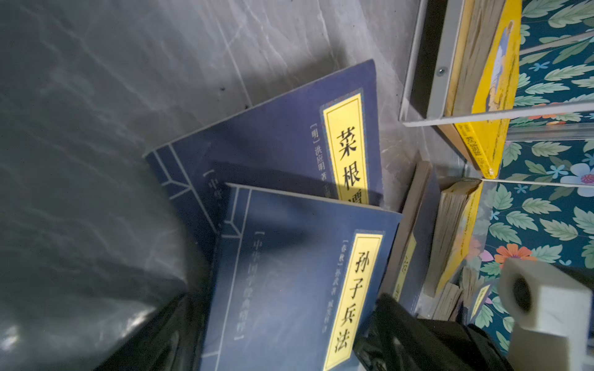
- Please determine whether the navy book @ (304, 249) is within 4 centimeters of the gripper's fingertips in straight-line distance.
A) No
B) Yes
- B)
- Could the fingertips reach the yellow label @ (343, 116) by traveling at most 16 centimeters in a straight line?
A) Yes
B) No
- A)
